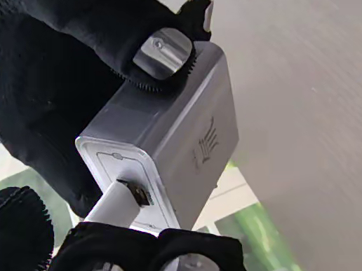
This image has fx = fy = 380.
Of the point at (320, 118) and the block seen at (172, 135), the lower depth value goes to the block seen at (172, 135).
Depth comparison of the point at (123, 33) and the point at (358, 93): the farther is the point at (358, 93).
Along the camera's viewing axis, the point at (268, 188) is 52.6cm out.
Of the point at (339, 71) and the point at (295, 265), the shallower in depth is the point at (339, 71).
